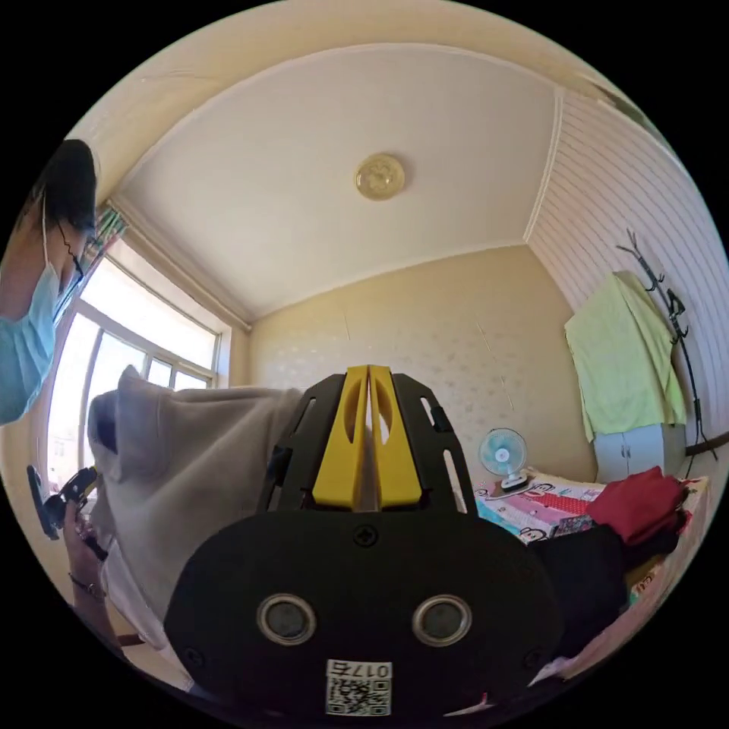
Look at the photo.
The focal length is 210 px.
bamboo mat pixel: No bamboo mat visible.
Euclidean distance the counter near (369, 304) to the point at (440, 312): Counter not found.
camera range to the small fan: 141 centimetres.
